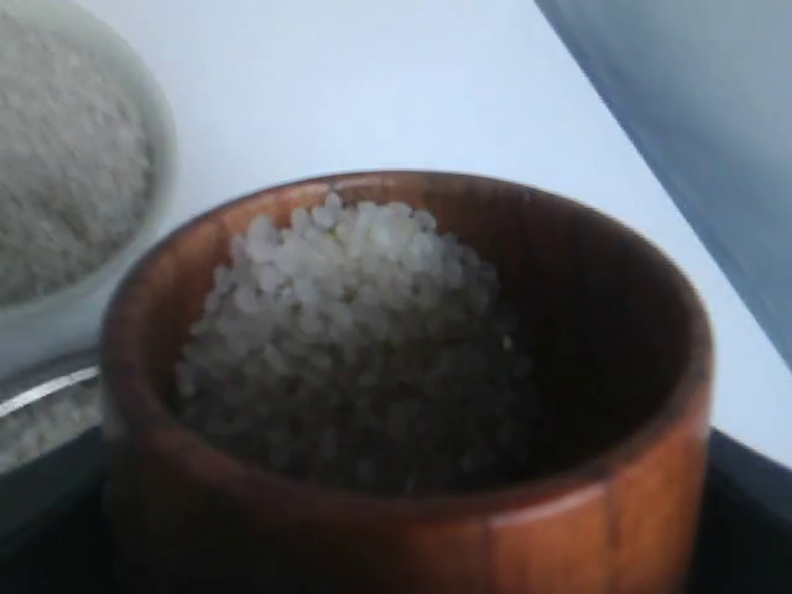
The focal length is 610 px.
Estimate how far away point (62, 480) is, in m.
0.07
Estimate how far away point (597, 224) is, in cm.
9.5
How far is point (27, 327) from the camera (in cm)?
19.7
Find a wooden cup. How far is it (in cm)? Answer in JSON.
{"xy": [438, 541], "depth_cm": 5.2}
